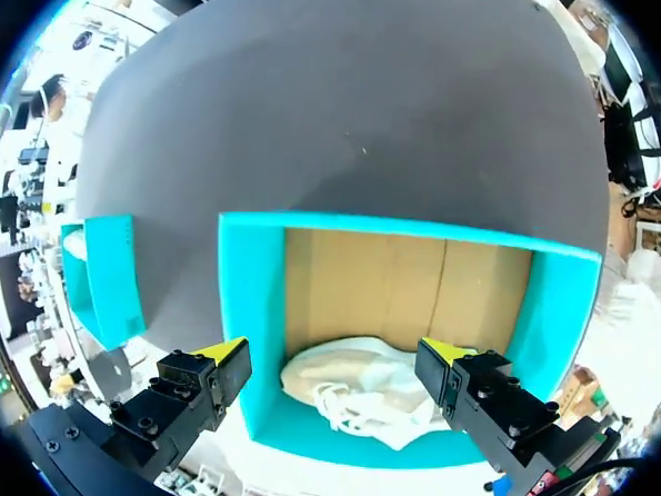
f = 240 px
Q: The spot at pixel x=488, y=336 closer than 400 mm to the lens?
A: Yes.
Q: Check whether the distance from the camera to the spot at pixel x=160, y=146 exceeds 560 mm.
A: No.
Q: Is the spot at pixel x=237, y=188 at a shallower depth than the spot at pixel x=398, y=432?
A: No.
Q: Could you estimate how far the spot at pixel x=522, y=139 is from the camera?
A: The camera sees the spot at pixel x=522, y=139 at a depth of 229 mm.
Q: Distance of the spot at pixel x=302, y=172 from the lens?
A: The spot at pixel x=302, y=172 lies at roughly 307 mm from the camera.
